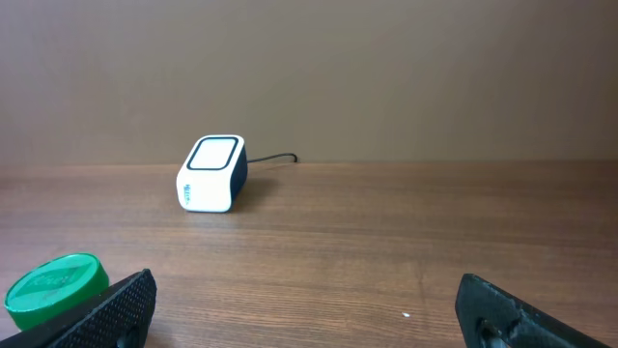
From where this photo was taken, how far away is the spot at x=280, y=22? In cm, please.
53.4 centimeters.
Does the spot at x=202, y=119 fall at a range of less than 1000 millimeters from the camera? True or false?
True.
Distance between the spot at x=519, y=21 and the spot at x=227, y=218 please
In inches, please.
21.6 inches.
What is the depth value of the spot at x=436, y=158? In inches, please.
23.9 inches.
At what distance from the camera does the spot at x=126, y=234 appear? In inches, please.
17.8 inches.
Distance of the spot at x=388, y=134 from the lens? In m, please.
0.599 meters.
